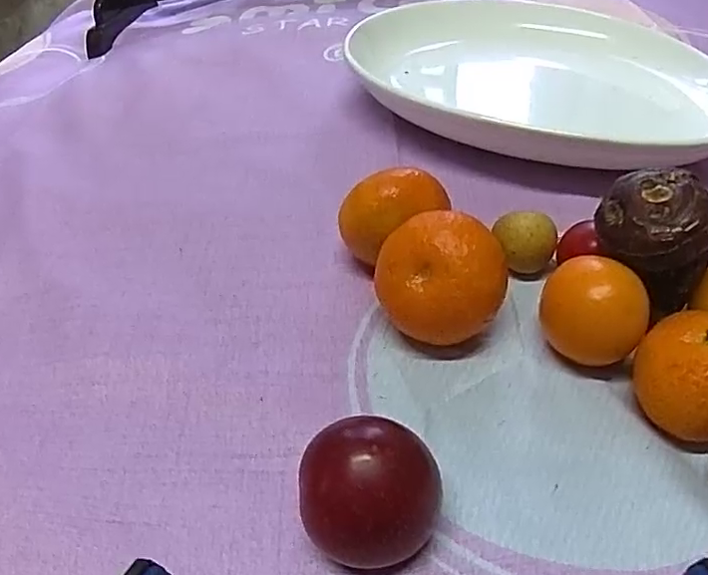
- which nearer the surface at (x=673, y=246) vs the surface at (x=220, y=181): surface at (x=673, y=246)
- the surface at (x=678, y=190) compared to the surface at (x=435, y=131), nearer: surface at (x=678, y=190)
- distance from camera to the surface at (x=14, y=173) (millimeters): 344
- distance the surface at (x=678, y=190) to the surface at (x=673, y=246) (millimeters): 22
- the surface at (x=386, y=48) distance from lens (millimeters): 394
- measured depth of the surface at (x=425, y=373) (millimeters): 205
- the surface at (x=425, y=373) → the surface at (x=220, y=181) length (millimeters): 161
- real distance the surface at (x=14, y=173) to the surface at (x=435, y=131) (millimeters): 258
